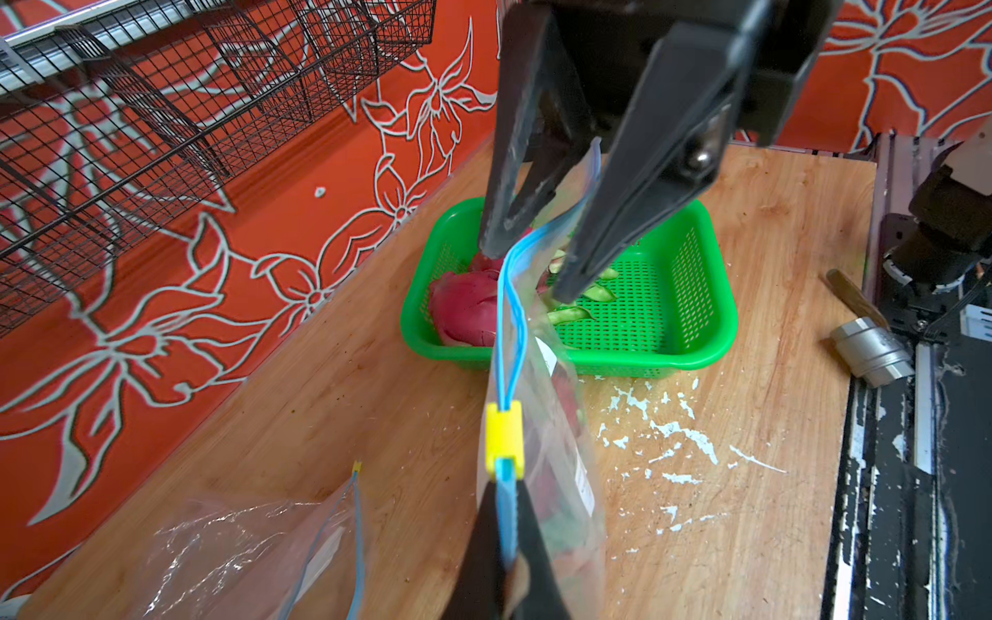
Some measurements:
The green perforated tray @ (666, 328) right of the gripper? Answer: Yep
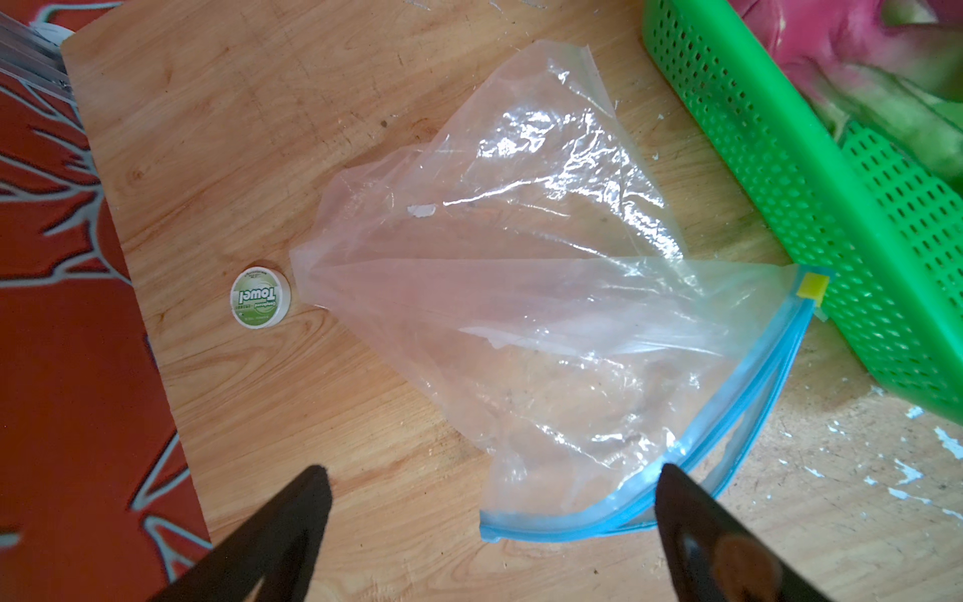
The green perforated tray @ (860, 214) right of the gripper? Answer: Yep
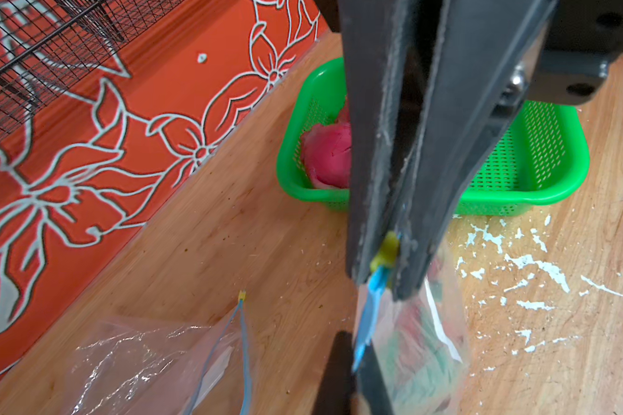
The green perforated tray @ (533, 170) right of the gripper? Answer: Yep
